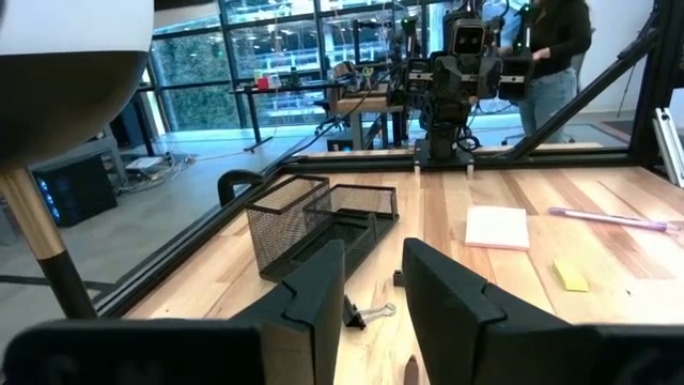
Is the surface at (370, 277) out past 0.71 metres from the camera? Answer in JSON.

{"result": false}

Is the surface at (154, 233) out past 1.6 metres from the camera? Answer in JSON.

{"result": true}

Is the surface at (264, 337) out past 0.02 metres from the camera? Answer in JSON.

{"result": true}

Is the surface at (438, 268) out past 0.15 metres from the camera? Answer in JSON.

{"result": false}

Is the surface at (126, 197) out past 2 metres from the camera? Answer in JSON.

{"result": true}

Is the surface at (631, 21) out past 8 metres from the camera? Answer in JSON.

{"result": false}

